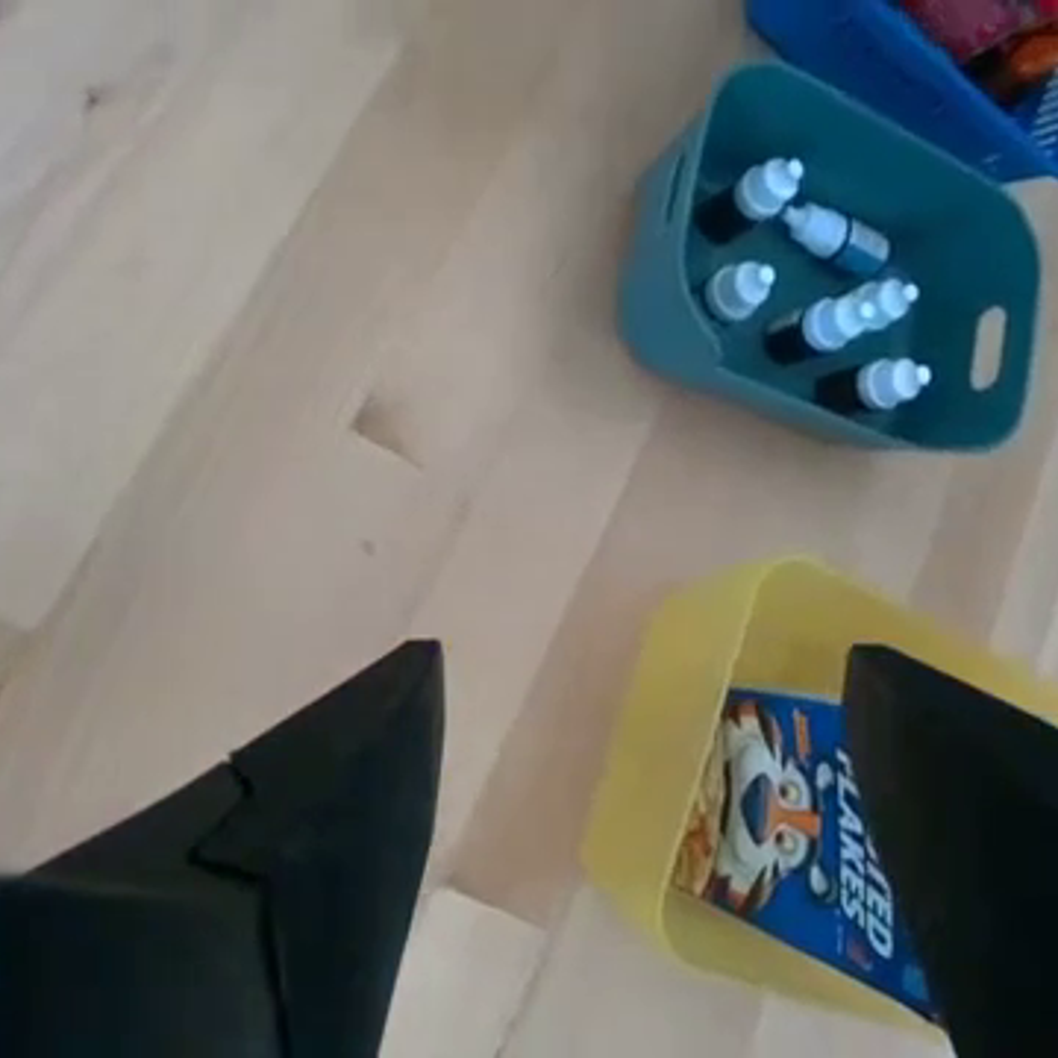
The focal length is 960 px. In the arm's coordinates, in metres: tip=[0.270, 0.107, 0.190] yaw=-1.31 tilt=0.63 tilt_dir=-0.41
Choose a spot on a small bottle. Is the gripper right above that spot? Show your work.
Small bottle: pixel (742, 204)
Spot straight below the gripper: (324, 653)
Gap right in the picture ≈ 0.137 m
Gap up in the picture ≈ 0.161 m
Picture right, in the arm's axes = (cos(yaw), sin(yaw)) = (cos(-1.31), sin(-1.31)) = (0.258, -0.966)
Picture up, in the arm's axes = (-sin(yaw), cos(yaw)) = (0.966, 0.258)
Move = gap right × picture right + gap up × picture up = 0.137 × (0.258, -0.966) + 0.161 × (0.966, 0.258) = (0.191, -0.091) m
New position = tip + move = (0.270, 0.107) + (0.191, -0.091) = (0.461, 0.016) m
Distance to move = √(0.191² + (-0.091)²) = 0.212 m
Lined up (within 0.02 m)? 0.212 ≥ 0.02, so no
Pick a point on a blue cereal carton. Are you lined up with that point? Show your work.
Blue cereal carton: pixel (777, 856)
Spot straight below the gripper: (324, 653)
Gap right in the picture ≈ 0.129 m
Gap up in the picture ≈ -0.061 m
Picture right, in the arm's axes = (cos(yaw), sin(yaw)) = (cos(-1.31), sin(-1.31)) = (0.258, -0.966)
Picture up, in the arm's axes = (-sin(yaw), cos(yaw)) = (0.966, 0.258)
Move = gap right × picture right + gap up × picture up = 0.129 × (0.258, -0.966) + (-0.061) × (0.966, 0.258) = (-0.026, -0.140) m
New position = tip + move = (0.270, 0.107) + (-0.026, -0.140) = (0.244, -0.033) m
Distance to move = √((-0.026)² + (-0.140)²) = 0.142 m
Lined up (within 0.02 m)? 0.142 ≥ 0.02, so no
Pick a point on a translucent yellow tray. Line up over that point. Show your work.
Translucent yellow tray: pixel (794, 633)
Spot straight below the gripper: (324, 653)
Gap right in the picture ≈ 0.177 m
Gap up in the picture ≈ 0.008 m
Picture right, in the arm's axes = (cos(yaw), sin(yaw)) = (cos(-1.31), sin(-1.31)) = (0.258, -0.966)
Picture up, in the arm's axes = (-sin(yaw), cos(yaw)) = (0.966, 0.258)
Move = gap right × picture right + gap up × picture up = 0.177 × (0.258, -0.966) + 0.008 × (0.966, 0.258) = (0.053, -0.169) m
New position = tip + move = (0.270, 0.107) + (0.053, -0.169) = (0.323, -0.062) m
Distance to move = √(0.053² + (-0.169)²) = 0.177 m
Lined up already (within 0.02 m)? 0.177 ≥ 0.02, so no
